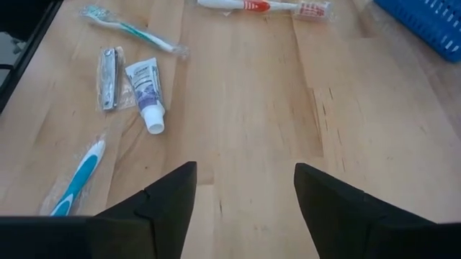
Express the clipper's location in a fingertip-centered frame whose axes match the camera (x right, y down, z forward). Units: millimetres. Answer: (-143, -87, 147)
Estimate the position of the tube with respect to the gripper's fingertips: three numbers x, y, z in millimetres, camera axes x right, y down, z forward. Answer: (-88, -54, 112)
